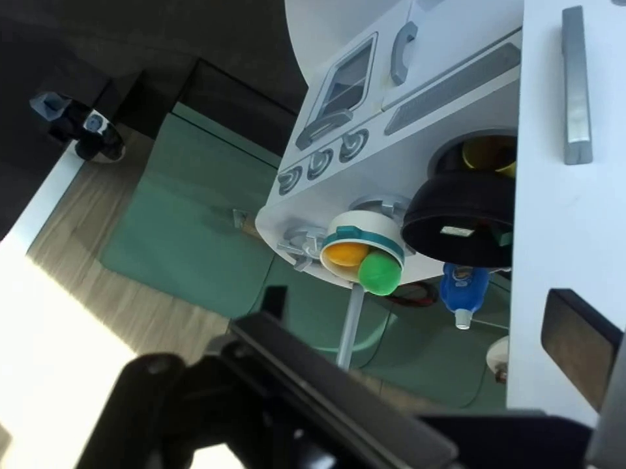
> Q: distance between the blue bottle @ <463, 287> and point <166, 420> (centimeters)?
About 69 cm
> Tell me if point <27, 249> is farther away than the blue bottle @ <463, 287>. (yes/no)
Yes
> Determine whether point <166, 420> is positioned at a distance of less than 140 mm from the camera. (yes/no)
Yes
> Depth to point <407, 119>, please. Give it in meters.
About 0.63 m
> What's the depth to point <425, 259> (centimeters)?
About 75 cm
